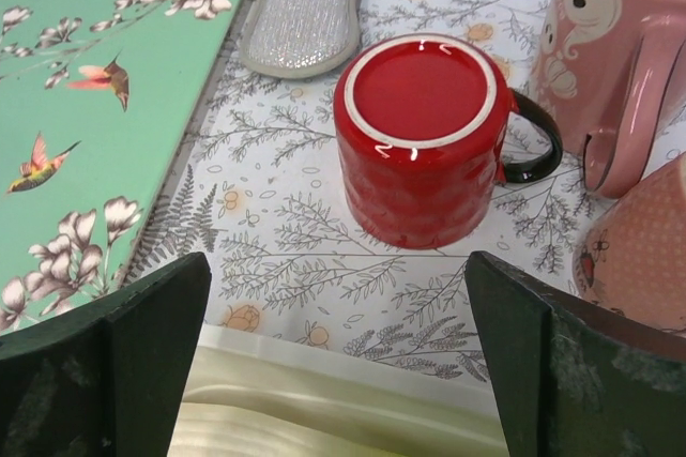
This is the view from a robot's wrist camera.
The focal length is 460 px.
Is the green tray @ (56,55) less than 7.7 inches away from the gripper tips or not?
Nope.
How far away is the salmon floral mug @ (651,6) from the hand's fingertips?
~17.1 centimetres.
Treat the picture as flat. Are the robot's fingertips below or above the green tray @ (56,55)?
Below.
